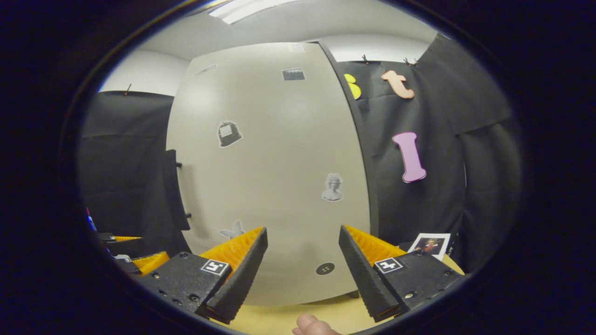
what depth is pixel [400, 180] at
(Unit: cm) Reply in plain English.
Along the camera's viewing axis, pixel [400, 180] is 65.8 cm out.
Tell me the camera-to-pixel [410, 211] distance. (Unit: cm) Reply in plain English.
Pixel [410, 211] appears at a camera distance of 64.8 cm.
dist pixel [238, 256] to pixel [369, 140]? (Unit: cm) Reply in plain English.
The segment joining pixel [238, 256] and pixel [369, 140] has a length of 79.4 cm.
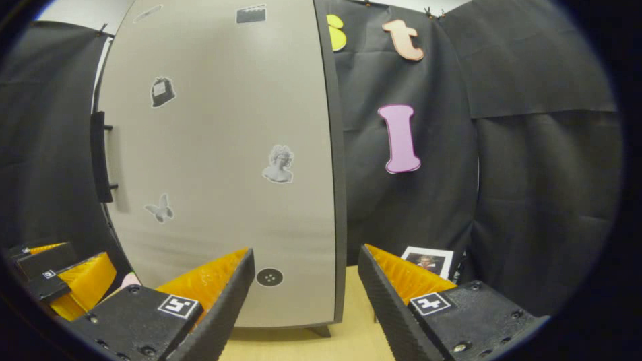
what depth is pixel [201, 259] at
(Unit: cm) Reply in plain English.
Along the camera's viewing axis, pixel [201, 259] is 25.6 cm out.
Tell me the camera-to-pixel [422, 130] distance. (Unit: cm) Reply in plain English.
Pixel [422, 130] appears at a camera distance of 82.7 cm.
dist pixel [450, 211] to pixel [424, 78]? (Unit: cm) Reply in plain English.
The segment joining pixel [450, 211] and pixel [424, 78] has a length of 68.3 cm.
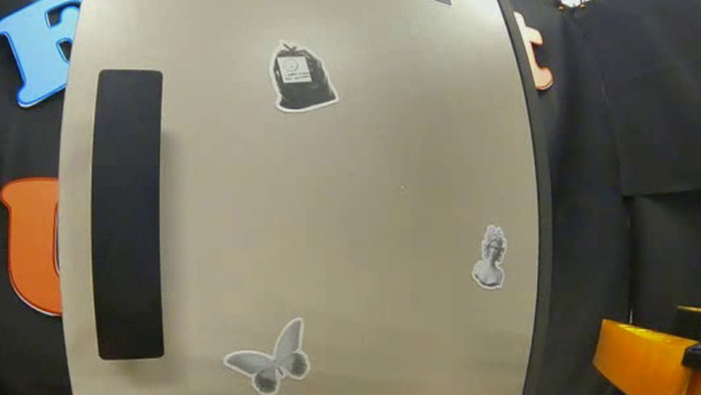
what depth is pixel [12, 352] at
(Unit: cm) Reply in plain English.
Along the camera's viewing axis, pixel [12, 352] is 51.3 cm out.
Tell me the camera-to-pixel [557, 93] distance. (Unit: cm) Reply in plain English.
Pixel [557, 93] appears at a camera distance of 101.7 cm.
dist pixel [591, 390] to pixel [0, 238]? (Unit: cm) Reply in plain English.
The segment joining pixel [591, 390] and pixel [0, 238] has a length of 151.2 cm.
